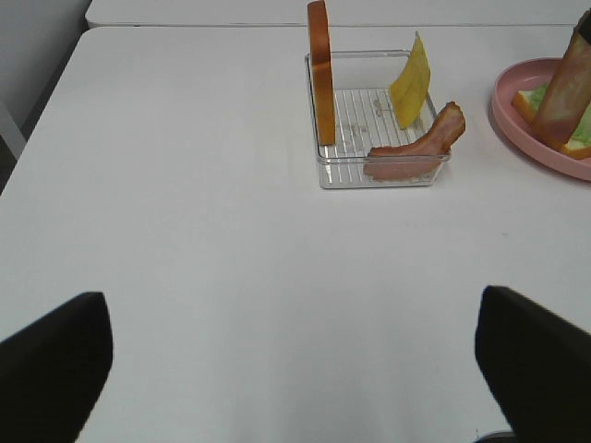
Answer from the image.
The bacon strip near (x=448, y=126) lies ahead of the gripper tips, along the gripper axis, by 14 inches.
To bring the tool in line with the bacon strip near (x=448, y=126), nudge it right.
